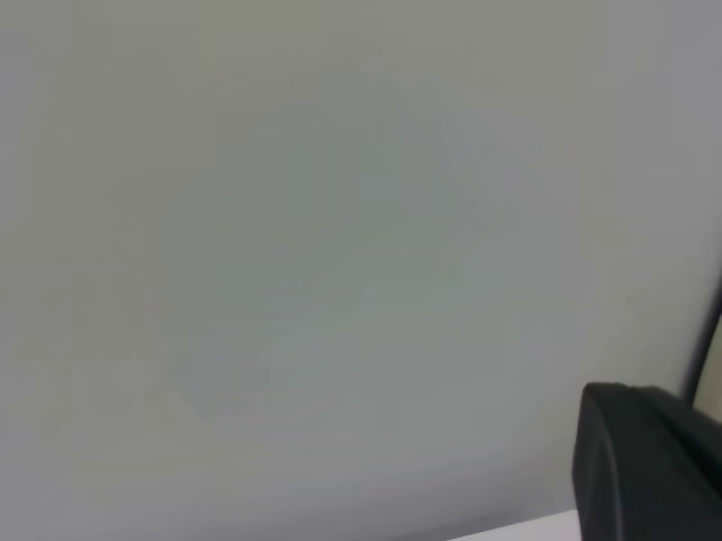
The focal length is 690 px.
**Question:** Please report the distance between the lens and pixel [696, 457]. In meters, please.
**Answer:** 0.10 meters

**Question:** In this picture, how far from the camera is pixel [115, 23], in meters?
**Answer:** 0.40 meters

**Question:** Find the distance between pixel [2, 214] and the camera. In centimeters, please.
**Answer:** 44 centimeters

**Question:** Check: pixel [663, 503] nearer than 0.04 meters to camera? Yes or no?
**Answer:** No

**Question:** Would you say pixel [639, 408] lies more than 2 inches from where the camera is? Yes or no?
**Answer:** Yes

